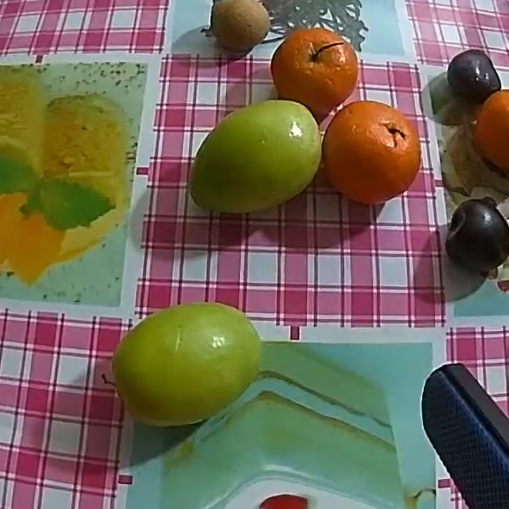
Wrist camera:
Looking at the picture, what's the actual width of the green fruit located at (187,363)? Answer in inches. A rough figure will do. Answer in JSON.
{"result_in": 2}

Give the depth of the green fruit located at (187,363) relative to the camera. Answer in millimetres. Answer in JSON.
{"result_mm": 158}

